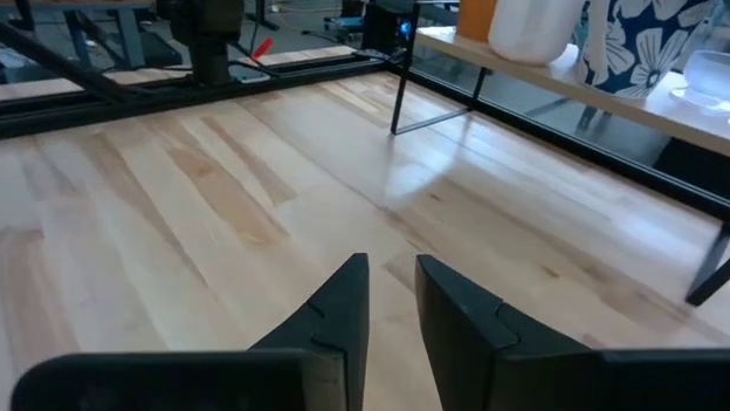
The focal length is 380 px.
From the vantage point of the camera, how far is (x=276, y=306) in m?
0.298

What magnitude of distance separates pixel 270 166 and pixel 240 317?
0.217 meters

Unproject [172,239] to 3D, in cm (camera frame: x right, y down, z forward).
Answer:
(-17.4, 3.1, 34.4)

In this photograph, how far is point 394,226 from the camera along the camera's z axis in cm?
39.5

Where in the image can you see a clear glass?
(713, 72)

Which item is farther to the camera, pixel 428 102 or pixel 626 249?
pixel 428 102

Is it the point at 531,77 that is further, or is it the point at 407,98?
the point at 407,98

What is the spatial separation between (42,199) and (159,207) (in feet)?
0.362

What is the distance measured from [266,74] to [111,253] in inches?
16.59

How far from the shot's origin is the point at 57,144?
17.52 inches

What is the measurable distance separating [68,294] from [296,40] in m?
3.812

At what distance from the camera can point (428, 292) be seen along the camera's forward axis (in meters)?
0.094

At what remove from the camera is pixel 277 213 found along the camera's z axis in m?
0.390

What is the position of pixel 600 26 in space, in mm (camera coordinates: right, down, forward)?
(210, -159, 334)

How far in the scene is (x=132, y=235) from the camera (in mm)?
342

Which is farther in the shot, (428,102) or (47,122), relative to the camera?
(428,102)

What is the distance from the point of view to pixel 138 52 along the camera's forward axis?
1.423 metres

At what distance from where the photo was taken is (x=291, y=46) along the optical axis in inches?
138.39
